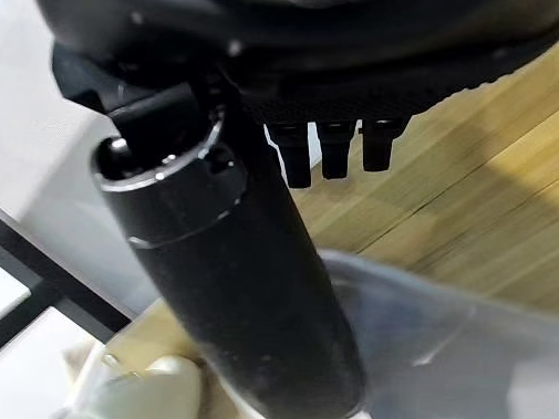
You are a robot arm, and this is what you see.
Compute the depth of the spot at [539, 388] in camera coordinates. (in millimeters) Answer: 133
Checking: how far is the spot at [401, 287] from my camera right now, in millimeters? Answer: 200
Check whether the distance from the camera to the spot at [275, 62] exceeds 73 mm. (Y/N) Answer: N.
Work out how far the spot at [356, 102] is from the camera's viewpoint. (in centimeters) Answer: 6.4
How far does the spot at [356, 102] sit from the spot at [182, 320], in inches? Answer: 2.3
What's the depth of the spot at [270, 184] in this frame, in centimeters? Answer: 6.5
